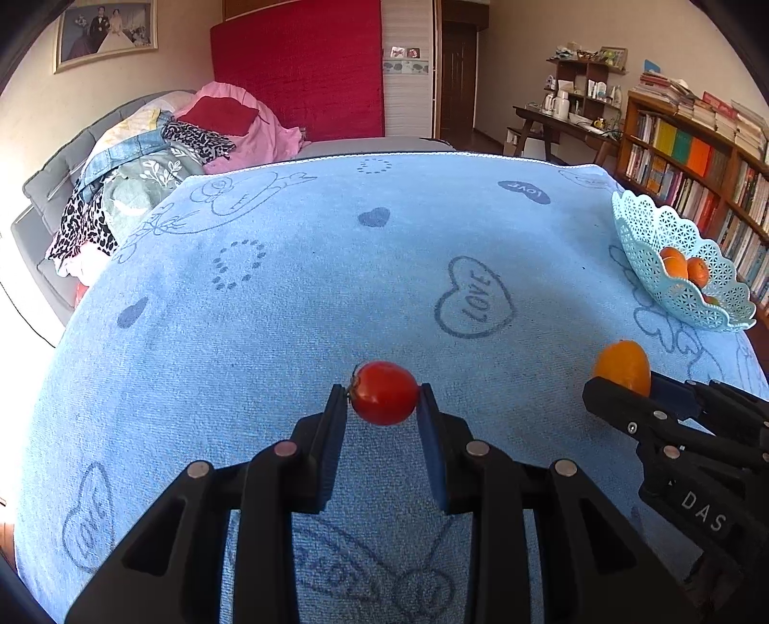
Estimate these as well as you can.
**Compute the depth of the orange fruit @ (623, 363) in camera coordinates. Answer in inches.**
4.3 inches

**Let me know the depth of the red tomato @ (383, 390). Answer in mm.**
108 millimeters

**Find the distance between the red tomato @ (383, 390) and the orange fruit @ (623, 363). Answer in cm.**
11.9 centimeters

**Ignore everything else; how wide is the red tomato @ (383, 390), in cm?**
2.6 centimeters

